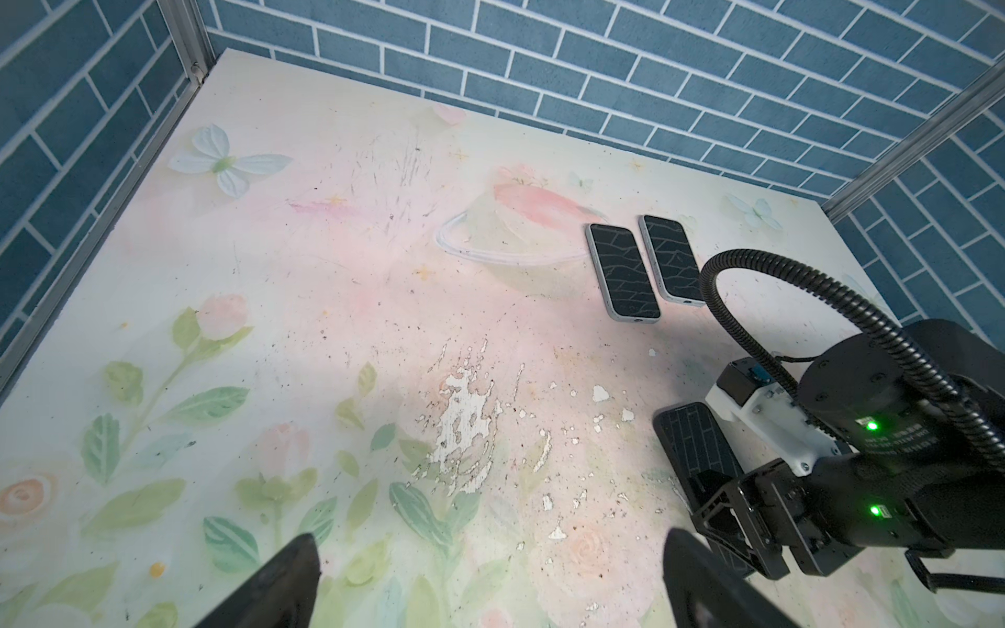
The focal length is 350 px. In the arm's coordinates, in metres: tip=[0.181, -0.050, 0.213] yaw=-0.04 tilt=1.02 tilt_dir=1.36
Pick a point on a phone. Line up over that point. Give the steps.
Phone: at (629, 297)
Where the gripper would land: (410, 562)
Offset right in the picture ~ 0.247 m
Offset up in the picture ~ 0.270 m
Picture right, in the arm's axes = (cos(yaw), sin(yaw)) = (cos(-0.04), sin(-0.04)) = (0.999, -0.040)
Picture up, in the arm's axes = (-sin(yaw), cos(yaw)) = (0.040, 0.999)
Move = offset right * picture right + offset up * picture up = 0.247 * (0.999, -0.040) + 0.270 * (0.040, 0.999) = (0.258, 0.260) m
Target = tip + move = (0.181, -0.050) + (0.258, 0.260) = (0.439, 0.210) m
Distance to move = sqrt(0.258**2 + 0.260**2) = 0.366 m
Lined up already (within 0.02 m)? 0.366 >= 0.02, so no
